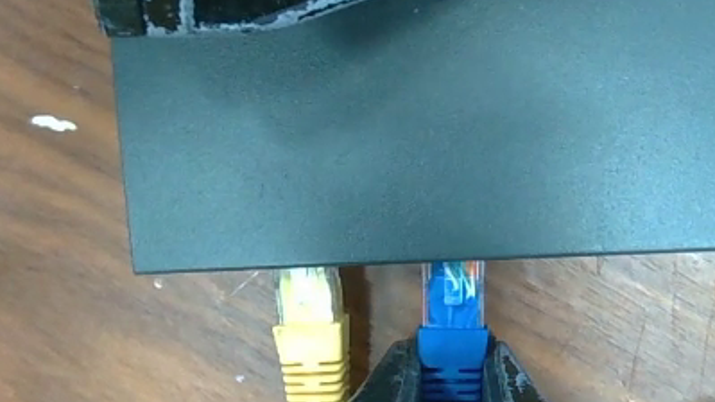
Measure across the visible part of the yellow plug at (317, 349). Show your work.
Real size ≈ 1.3 cm
Opposite edges: (278, 349), (348, 349)
Size in pixels = 348 − 278 = 70 px
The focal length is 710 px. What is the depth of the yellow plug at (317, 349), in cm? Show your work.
Depth = focal length × real size / size in pixels = 710 × 1.3 / 70 = 13.2 cm
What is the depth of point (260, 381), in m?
0.155
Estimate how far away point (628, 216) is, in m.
0.121
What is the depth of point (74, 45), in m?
0.147
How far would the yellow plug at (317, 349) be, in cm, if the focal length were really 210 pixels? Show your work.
Depth = focal length × real size / size in pixels = 210 × 1.3 / 70 = 3.9 cm
